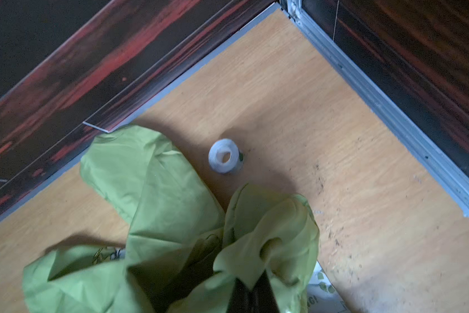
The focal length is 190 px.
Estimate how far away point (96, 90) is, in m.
0.367
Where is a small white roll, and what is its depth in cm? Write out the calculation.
Pixel: (224, 148)
Edges: (223, 138), (227, 173)
Apparent size = √((227 − 223)² + (173 − 138)²) = 35 px
Real size ≈ 5.4 cm
Depth = focal length × real size / apparent size = 190 × 5.4 / 35 = 29.3 cm
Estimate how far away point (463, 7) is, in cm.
17.6
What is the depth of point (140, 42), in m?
0.341
